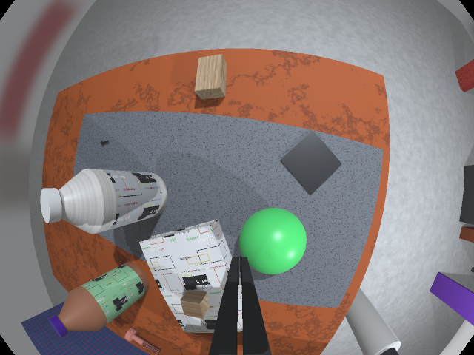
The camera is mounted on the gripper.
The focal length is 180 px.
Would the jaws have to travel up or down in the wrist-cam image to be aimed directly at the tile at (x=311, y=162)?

Shift up, then it points at the tile at (x=311, y=162).

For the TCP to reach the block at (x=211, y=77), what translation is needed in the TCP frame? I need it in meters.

Travel 0.037 m left, 0.189 m up and 0.106 m forward.

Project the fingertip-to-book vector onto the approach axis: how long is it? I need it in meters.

Still 0.045 m.

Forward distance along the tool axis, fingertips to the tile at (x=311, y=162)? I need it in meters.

The tile at (x=311, y=162) is 0.083 m ahead.

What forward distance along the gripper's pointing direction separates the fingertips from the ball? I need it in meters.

Roughly 0.008 m ahead of the tips.

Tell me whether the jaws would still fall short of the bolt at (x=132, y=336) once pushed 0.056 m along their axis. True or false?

False.

